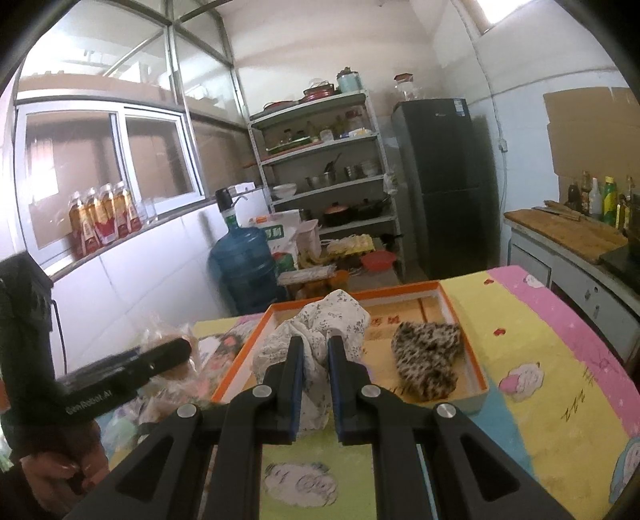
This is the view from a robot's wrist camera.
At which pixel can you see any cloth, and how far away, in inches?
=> (320, 332), 5.4 inches
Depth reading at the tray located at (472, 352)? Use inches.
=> 8.4 inches
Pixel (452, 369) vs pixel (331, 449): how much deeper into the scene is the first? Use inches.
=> 1.5 inches
